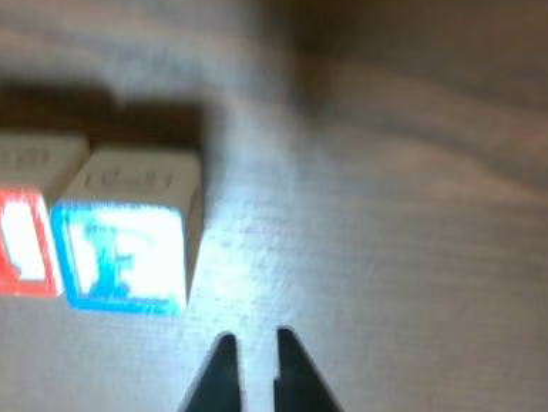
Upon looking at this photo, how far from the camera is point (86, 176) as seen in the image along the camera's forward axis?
0.108 metres

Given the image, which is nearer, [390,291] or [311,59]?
[311,59]

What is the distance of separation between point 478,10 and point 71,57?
3.81 inches

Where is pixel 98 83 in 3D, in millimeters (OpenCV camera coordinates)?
(-44, -31, 114)

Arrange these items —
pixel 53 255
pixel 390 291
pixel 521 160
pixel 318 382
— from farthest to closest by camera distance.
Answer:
pixel 390 291
pixel 521 160
pixel 53 255
pixel 318 382

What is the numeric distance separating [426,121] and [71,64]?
9.1 centimetres

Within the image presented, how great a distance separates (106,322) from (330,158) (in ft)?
0.315

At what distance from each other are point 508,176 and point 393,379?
3.35 inches

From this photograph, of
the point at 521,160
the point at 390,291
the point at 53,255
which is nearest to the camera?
the point at 53,255

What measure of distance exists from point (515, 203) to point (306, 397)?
9.5 cm

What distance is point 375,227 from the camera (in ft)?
0.448

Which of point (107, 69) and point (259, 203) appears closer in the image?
point (107, 69)

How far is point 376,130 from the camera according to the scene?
0.121 metres

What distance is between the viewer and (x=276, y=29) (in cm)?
10.8

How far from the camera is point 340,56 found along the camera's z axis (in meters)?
0.112

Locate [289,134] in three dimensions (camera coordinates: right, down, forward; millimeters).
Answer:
(4, -19, 122)

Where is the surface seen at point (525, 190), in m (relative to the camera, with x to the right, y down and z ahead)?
(0.069, -0.004, 0.131)

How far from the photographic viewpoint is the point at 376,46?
0.110 metres

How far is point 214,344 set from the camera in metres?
0.162

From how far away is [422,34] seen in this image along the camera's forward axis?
0.109m

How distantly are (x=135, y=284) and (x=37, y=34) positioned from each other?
0.065 metres

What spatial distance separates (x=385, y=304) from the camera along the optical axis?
152 millimetres

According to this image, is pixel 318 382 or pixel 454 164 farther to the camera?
pixel 454 164
